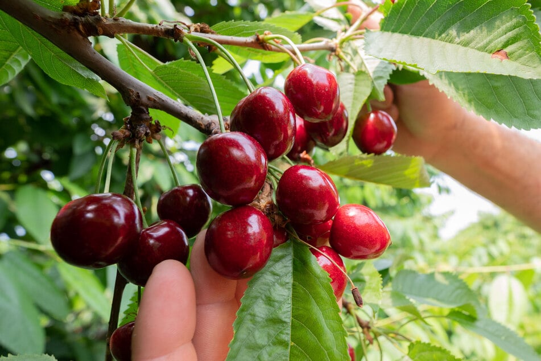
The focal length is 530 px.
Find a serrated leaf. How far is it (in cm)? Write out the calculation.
Pixel: (381, 169)
Opposite edges: (317, 165), (428, 175)
Size in the image = √((428 − 317)² + (175 − 165)²) = 111 px
True size ≈ 5.0 cm
Distance from the camera = focal length × true size ÷ size in the image = 530 × 5.0 ÷ 111 = 23.9 cm
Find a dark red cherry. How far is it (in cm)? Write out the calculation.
Pixel: (96, 229)
Opposite edges: (53, 245), (140, 213)
Size in the image = √((140 − 53)² + (245 − 213)²) = 93 px
True size ≈ 2.9 cm
Distance from the camera = focal length × true size ÷ size in the image = 530 × 2.9 ÷ 93 = 16.5 cm
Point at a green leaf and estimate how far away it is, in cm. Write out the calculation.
Pixel: (289, 311)
Opposite edges: (279, 359), (303, 245)
Size in the image = √((303 − 279)² + (359 − 245)²) = 116 px
True size ≈ 3.8 cm
Distance from the camera = focal length × true size ÷ size in the image = 530 × 3.8 ÷ 116 = 17.4 cm
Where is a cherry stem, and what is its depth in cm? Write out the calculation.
Pixel: (209, 83)
Opposite edges: (186, 37), (224, 132)
Size in the image = √((224 − 186)² + (132 − 37)²) = 102 px
True size ≈ 3.7 cm
Distance from the camera = focal length × true size ÷ size in the image = 530 × 3.7 ÷ 102 = 19.2 cm
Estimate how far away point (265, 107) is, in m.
0.176
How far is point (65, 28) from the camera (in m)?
0.172
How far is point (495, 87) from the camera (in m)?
0.213
